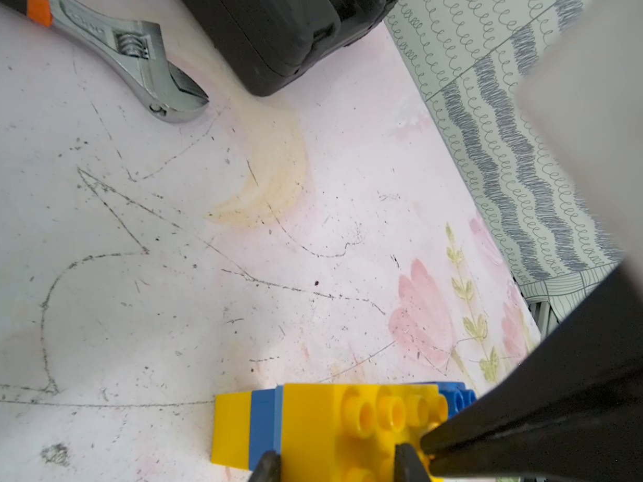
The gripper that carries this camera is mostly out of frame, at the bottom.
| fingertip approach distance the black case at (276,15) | 20.7 centimeters |
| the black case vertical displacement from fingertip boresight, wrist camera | 12.3 centimeters up |
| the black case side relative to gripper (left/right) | left |
